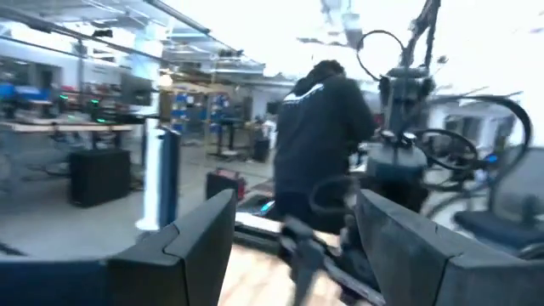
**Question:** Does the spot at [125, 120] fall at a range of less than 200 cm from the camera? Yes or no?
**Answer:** No

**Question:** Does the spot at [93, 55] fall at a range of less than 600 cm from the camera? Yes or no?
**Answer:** Yes

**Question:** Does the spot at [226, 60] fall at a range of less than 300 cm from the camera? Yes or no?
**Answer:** No

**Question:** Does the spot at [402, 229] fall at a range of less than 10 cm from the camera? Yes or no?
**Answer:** Yes

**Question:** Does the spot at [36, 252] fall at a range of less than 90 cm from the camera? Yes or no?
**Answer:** No

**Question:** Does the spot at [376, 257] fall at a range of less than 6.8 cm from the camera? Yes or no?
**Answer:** No

